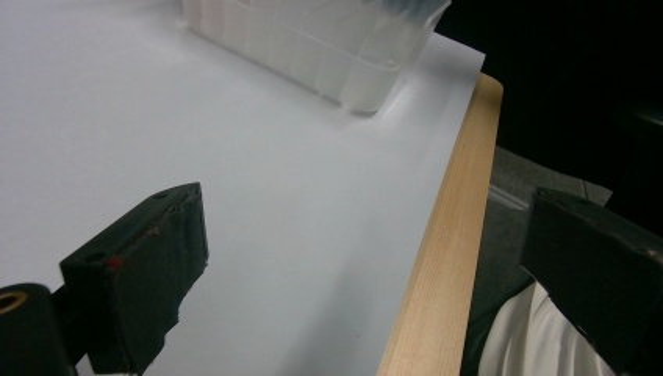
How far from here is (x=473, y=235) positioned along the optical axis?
0.262 metres

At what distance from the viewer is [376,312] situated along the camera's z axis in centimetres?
18.2

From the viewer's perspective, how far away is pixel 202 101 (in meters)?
0.266

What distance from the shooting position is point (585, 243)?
7.1cm

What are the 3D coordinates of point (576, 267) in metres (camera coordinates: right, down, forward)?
(0.054, 0.017, 0.074)

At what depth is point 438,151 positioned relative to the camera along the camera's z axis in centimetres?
30.5

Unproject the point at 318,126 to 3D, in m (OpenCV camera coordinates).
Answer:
(-0.011, -0.052, 0.283)

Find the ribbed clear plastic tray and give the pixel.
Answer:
(329, 47)

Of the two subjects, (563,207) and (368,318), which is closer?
(563,207)

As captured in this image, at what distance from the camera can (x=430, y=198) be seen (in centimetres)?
25.7

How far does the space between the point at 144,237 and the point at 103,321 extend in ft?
0.053

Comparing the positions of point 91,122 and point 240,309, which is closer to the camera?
point 240,309

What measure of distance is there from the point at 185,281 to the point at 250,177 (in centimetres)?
14.6

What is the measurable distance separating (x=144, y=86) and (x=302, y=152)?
13.2cm

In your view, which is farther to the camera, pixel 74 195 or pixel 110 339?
pixel 74 195

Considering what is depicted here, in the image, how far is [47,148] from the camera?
0.651ft

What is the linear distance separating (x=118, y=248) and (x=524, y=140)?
136.3 cm

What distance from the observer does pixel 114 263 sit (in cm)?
6.0
